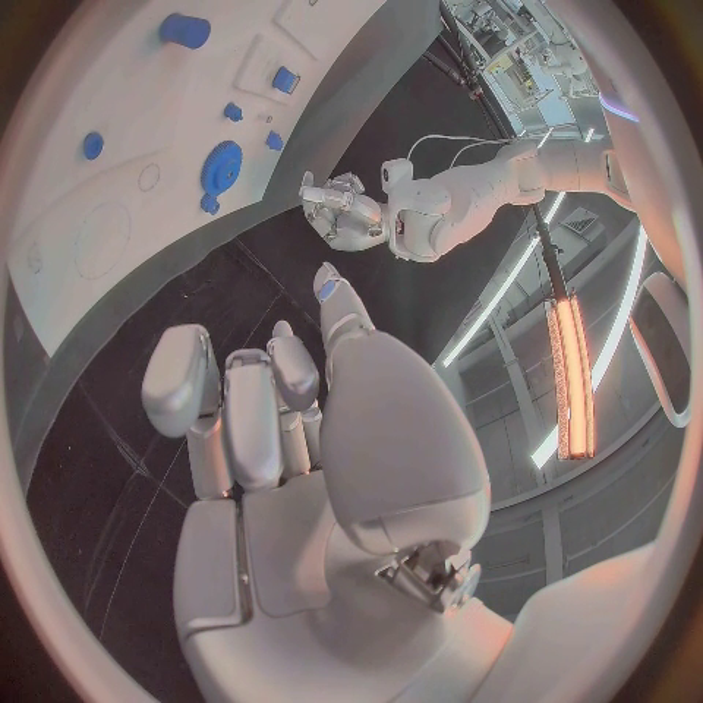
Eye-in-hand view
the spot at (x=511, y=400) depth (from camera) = 211.2 cm
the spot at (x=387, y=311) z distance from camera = 116.7 cm
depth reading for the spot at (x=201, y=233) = 23.4 cm
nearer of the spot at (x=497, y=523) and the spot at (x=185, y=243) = the spot at (x=185, y=243)
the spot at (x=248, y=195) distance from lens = 28.8 cm
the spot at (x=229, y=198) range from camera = 24.3 cm
